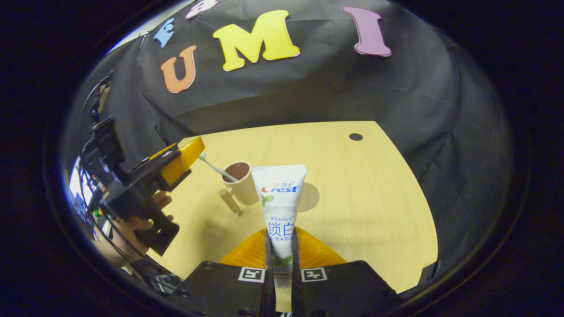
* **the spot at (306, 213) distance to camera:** 31.7 cm
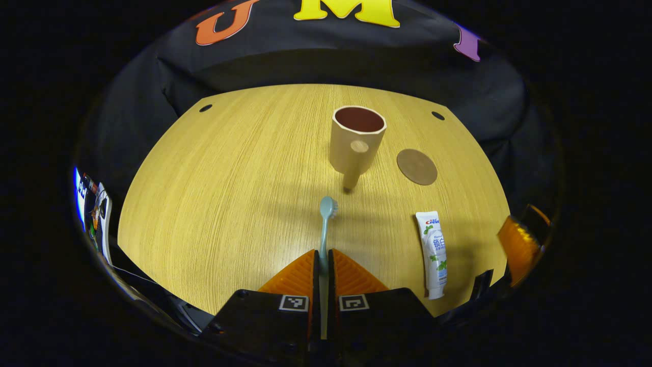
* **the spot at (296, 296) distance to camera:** 6.6 cm
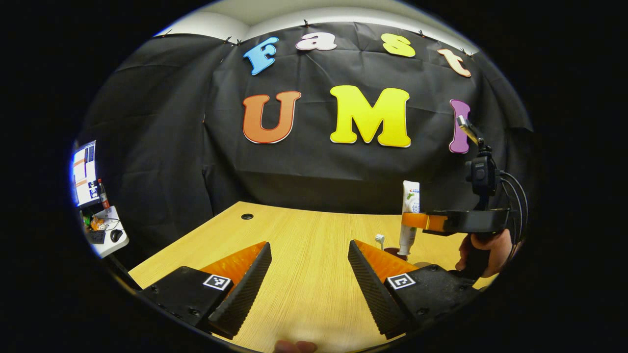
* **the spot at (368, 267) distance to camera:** 9.0 cm
